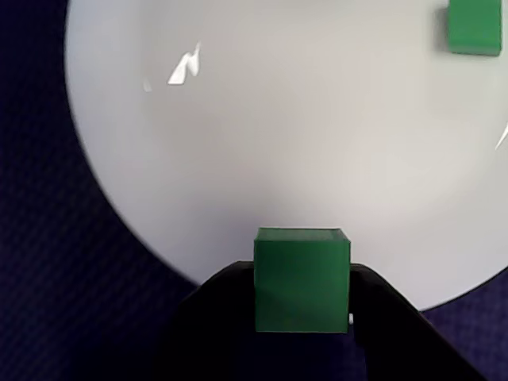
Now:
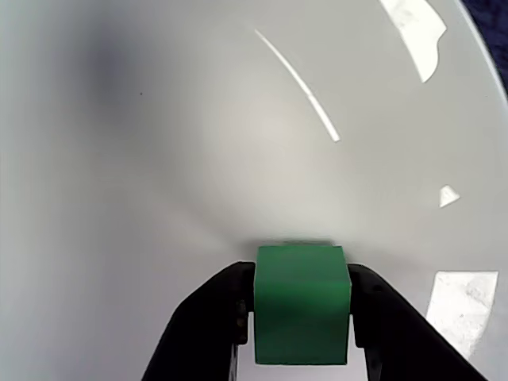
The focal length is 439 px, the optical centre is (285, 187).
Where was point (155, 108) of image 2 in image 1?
out of view
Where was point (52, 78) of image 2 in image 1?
out of view
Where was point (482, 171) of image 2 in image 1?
out of view
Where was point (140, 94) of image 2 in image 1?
out of view
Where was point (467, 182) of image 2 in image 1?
out of view
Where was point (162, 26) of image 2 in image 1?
out of view
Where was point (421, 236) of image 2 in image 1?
out of view
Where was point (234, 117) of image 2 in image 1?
out of view
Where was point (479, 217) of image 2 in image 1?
out of view
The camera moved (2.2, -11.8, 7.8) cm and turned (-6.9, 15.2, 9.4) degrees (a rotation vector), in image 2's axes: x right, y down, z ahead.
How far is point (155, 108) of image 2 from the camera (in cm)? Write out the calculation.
Match in image 1: out of view, so can't triangulate
Estimated depth ≈ 10.7 cm
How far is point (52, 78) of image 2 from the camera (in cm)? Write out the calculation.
Match in image 1: out of view, so can't triangulate
Estimated depth ≈ 10.4 cm
